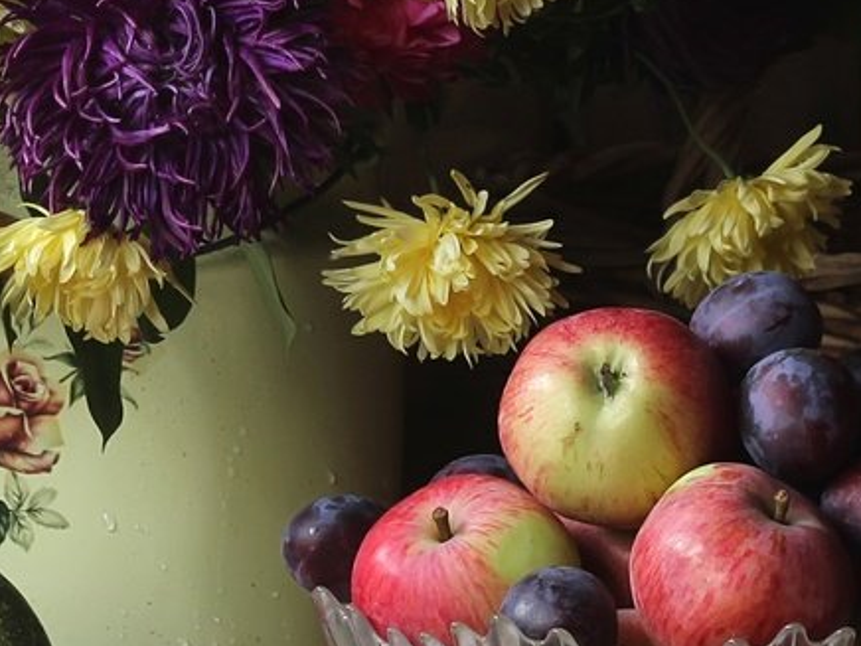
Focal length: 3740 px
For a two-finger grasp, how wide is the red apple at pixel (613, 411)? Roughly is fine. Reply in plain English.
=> 0.07 m wide.
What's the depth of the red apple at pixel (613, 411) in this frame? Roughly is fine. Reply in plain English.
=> 1.15 m or so.
